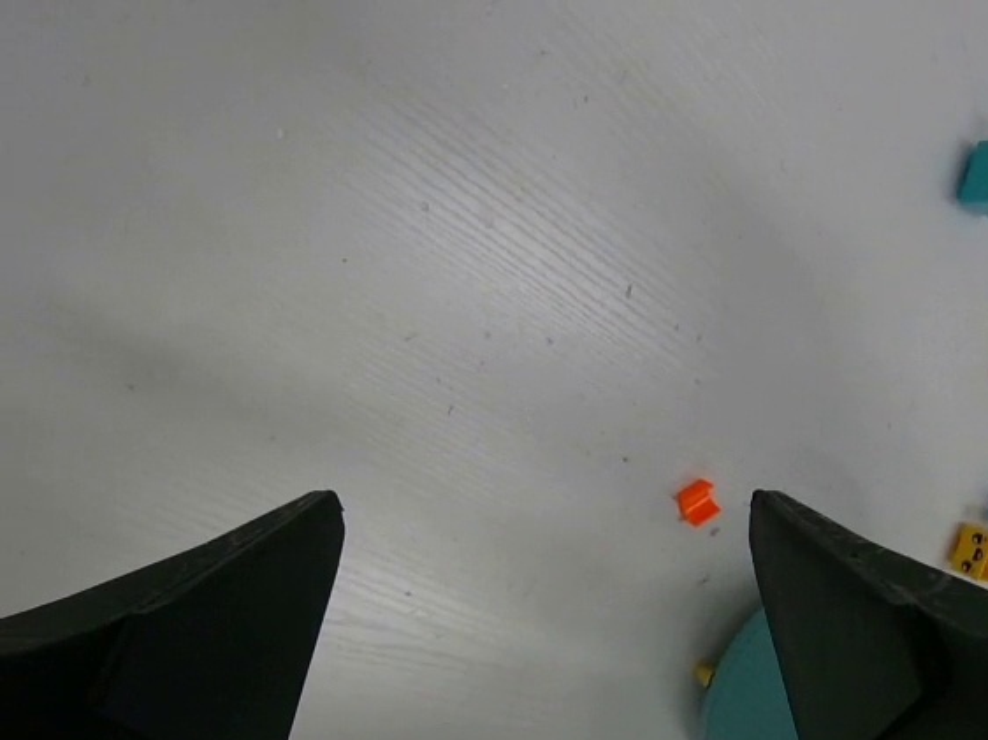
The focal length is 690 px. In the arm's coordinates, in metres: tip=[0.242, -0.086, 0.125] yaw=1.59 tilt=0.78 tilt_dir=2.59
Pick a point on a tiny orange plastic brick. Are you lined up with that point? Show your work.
Tiny orange plastic brick: pixel (981, 554)
Where the gripper would land, going straight down: (401, 404)
Gap right in the picture: about 0.353 m
Gap up in the picture: about -0.133 m
Picture right, in the arm's axes = (cos(yaw), sin(yaw)) = (cos(1.59), sin(1.59)) = (-0.019, 1.000)
Picture up, in the arm's axes = (-sin(yaw), cos(yaw)) = (-1.000, -0.019)
Move = gap right * picture right + gap up * picture up = 0.353 * (-0.019, 1.000) + (-0.133) * (-1.000, -0.019) = (0.126, 0.356) m
Goal = tip + move = (0.242, -0.086) + (0.126, 0.356) = (0.368, 0.270) m
Length of the move = sqrt(0.126^2 + 0.356^2) = 0.378 m
Lined up (within 0.02 m)? 0.378 >= 0.02, so no
